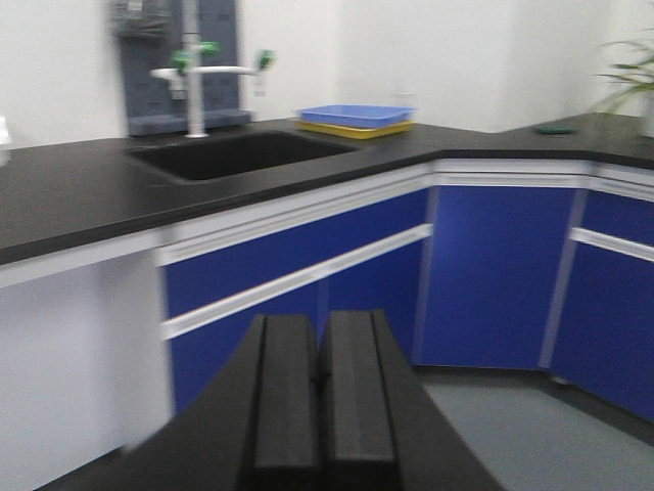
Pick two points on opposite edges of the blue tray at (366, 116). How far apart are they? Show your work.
Physical span ≈ 33.0 cm
Opposite edges: (299, 114), (408, 118)
Span in the image = √((408 - 299)² + (118 - 114)²) = 109 px
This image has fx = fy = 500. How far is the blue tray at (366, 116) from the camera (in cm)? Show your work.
Depth = focal length · physical span / span in the image = 500 · 33.0 / 109 = 151.4 cm
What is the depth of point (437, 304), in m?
1.48
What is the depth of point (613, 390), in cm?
140.5
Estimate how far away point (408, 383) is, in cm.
9.2
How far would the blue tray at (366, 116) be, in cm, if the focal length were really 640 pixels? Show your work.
Depth = focal length · physical span / span in the image = 640 · 33.0 / 109 = 193.8 cm
